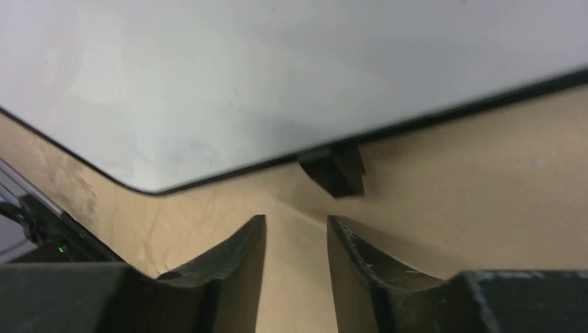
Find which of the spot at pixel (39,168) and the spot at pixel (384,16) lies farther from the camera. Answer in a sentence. The spot at pixel (39,168) is farther.
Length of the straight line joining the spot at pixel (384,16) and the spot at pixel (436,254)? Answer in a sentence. It's about 0.105 m.
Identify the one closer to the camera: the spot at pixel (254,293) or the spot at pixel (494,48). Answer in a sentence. That's the spot at pixel (494,48).
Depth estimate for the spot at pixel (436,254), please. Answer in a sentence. The camera is 0.133 m from the spot at pixel (436,254).
